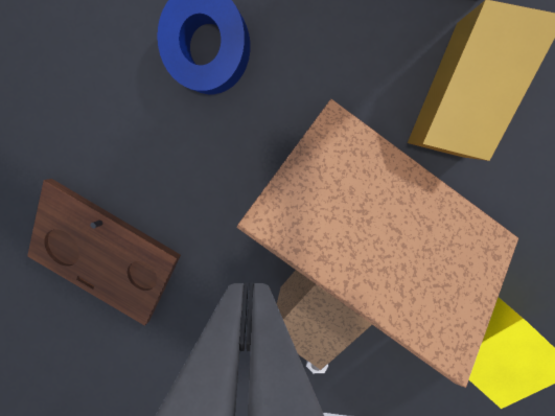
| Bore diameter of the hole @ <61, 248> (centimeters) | 4.2 cm |
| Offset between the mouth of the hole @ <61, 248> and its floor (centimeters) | 0.4 cm |
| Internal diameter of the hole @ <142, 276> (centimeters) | 3.4 cm |
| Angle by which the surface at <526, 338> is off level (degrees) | 0° |
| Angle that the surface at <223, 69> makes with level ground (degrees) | 0° |
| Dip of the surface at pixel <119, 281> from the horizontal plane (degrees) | 0° |
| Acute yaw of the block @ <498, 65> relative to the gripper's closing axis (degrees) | 76° |
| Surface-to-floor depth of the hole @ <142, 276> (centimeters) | 0.4 cm |
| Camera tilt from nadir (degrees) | 16° |
